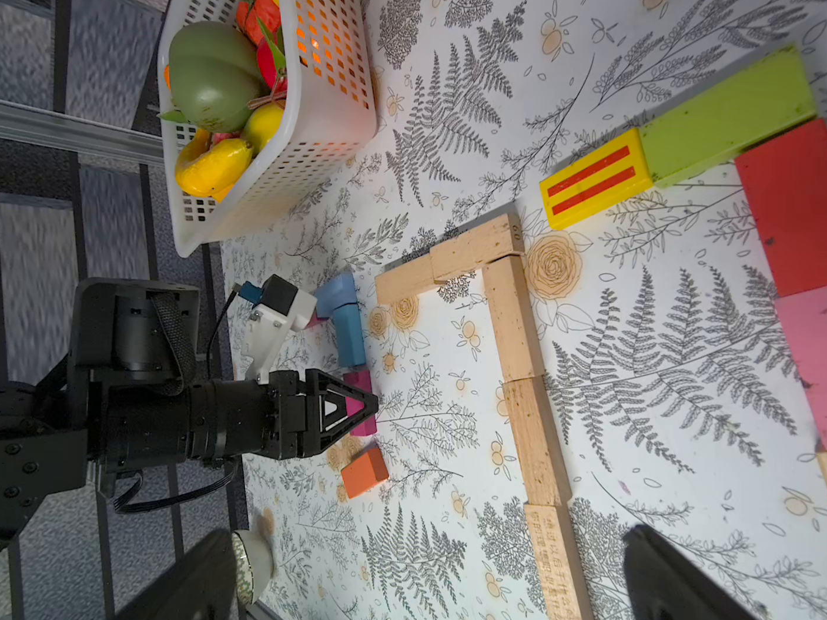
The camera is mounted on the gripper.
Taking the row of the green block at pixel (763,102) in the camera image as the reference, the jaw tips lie below it.
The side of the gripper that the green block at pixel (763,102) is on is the right.
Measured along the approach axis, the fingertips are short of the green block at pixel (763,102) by 13 cm.
